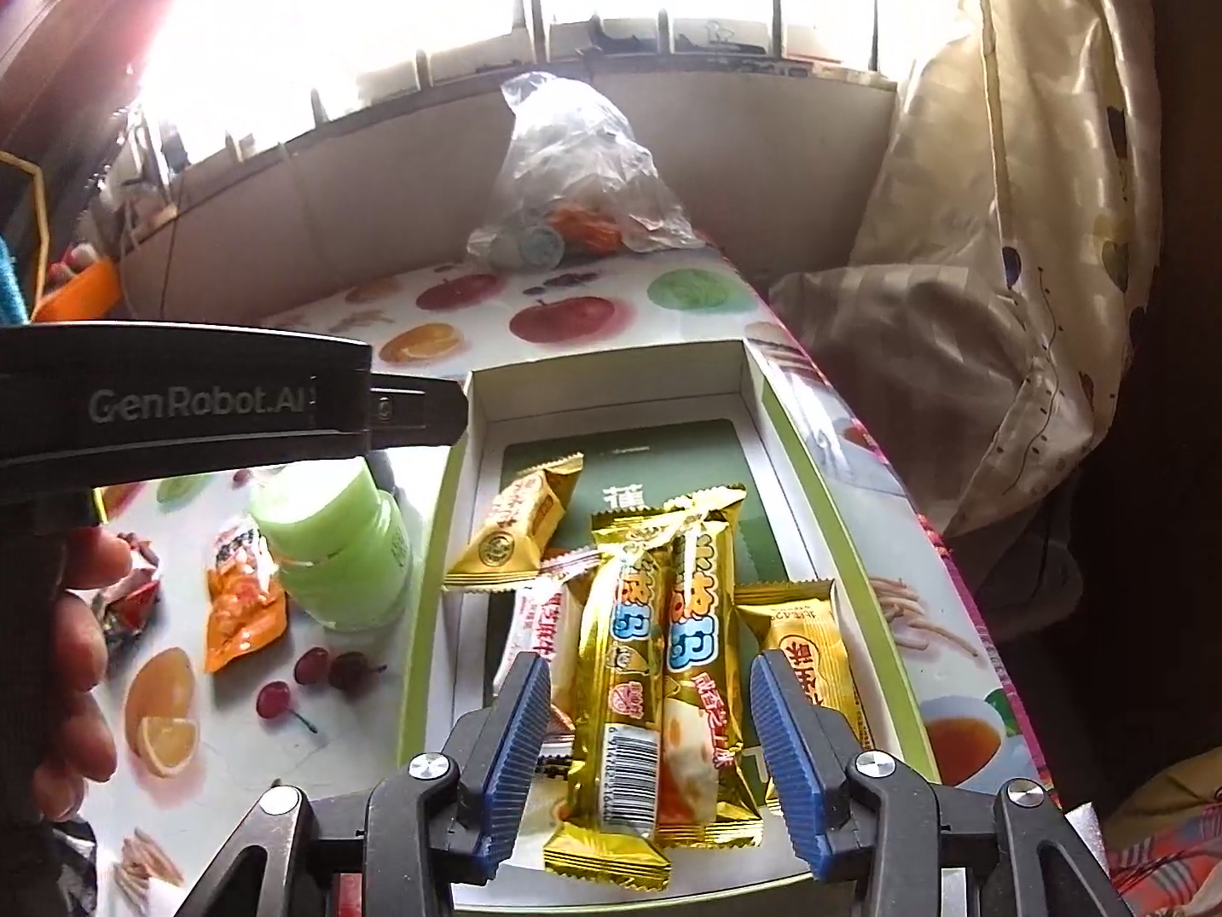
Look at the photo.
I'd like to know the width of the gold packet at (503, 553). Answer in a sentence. The gold packet at (503, 553) has a width of 0.027 metres.
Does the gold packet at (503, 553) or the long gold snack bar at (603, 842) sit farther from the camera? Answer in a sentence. As for the gold packet at (503, 553) and the long gold snack bar at (603, 842), the farther away is the gold packet.
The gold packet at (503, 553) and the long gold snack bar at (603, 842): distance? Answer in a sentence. A string stretched from the gold packet at (503, 553) to the long gold snack bar at (603, 842) would measure 0.108 metres.
